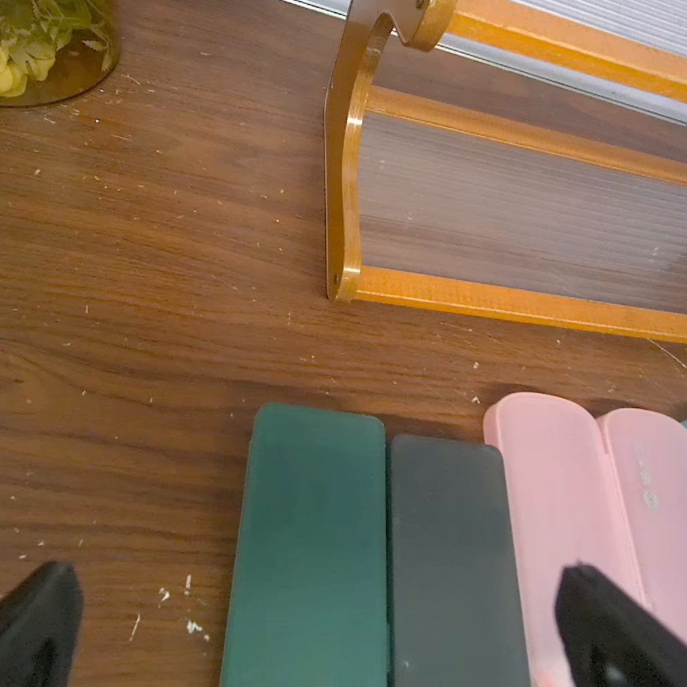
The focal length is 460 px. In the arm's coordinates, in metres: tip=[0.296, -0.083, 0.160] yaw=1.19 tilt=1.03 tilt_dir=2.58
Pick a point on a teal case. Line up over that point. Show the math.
Teal case: pixel (306, 612)
Where the gripper would land: (250, 589)
Gap right in the picture ≈ 0.026 m
Gap up in the picture ≈ -0.008 m
Picture right, in the arm's axes = (cos(yaw), sin(yaw)) = (cos(1.19), sin(1.19)) = (0.372, 0.928)
Picture up, in the arm's axes = (-sin(yaw), cos(yaw)) = (-0.928, 0.372)
Move = gap right * picture right + gap up * picture up = 0.026 * (0.372, 0.928) + (-0.008) * (-0.928, 0.372) = (0.017, 0.021) m
New position = tip + move = (0.296, -0.083) + (0.017, 0.021) = (0.313, -0.062) m
Distance to move = sqrt(0.017^2 + 0.021^2) = 0.027 m
Lined up before the move (within 0.02 m)? 0.027 >= 0.02, so no
